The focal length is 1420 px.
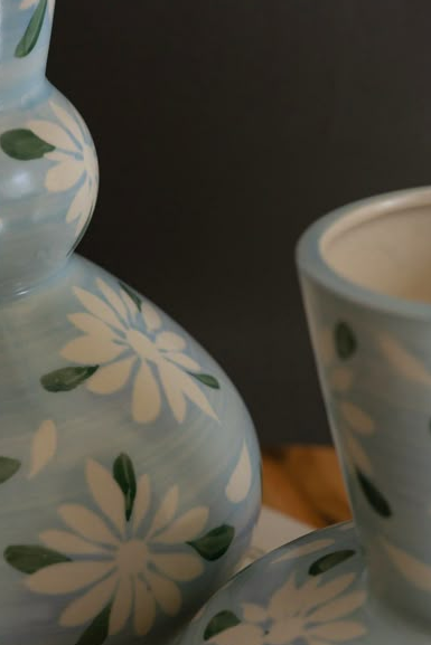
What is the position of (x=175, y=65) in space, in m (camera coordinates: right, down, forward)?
(-0.02, -0.15, 0.83)

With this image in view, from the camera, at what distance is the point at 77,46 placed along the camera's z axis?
0.82 meters

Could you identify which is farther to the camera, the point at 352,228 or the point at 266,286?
the point at 266,286

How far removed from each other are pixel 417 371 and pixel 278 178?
603mm

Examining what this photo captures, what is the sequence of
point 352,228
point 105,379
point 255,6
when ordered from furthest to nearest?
point 255,6, point 105,379, point 352,228

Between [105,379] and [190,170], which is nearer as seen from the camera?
[105,379]

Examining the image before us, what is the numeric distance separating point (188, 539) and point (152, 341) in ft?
0.20

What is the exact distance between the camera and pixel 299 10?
824mm

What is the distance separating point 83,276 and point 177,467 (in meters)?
0.07

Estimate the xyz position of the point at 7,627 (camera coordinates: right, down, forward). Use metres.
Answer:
(-0.06, 0.08, 0.38)

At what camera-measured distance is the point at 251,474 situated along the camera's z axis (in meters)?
0.43

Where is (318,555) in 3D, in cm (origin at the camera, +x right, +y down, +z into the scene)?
(3, 6, 36)

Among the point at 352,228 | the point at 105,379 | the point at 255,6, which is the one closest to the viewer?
the point at 352,228

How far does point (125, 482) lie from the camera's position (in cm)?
39

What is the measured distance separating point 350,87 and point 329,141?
0.11ft

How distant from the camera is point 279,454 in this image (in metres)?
0.69

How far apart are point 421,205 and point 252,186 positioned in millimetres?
528

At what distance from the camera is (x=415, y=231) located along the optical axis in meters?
0.35

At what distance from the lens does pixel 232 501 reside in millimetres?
417

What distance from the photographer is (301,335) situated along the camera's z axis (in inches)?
35.9

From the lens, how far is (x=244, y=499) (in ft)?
1.40

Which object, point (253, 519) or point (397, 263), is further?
point (253, 519)

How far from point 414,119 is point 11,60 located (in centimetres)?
51
